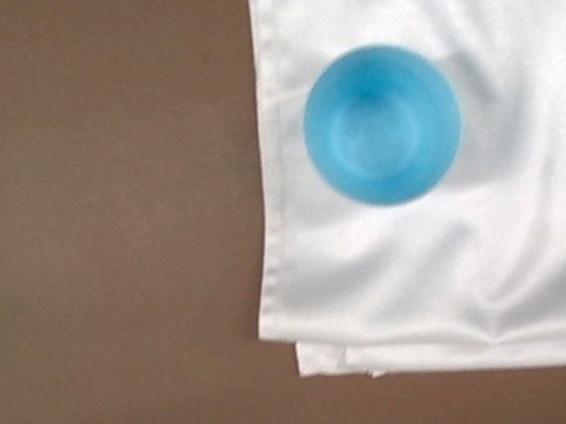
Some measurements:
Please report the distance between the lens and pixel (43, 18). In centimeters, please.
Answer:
approximately 44.6 centimeters
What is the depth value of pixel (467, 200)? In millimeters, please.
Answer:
approximately 396 millimeters
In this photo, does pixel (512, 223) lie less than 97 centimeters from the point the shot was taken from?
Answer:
yep
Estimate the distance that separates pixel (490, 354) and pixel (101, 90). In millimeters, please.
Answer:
approximately 284 millimeters
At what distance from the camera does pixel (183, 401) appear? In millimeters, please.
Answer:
approximately 444 millimeters
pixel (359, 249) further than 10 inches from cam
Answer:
yep
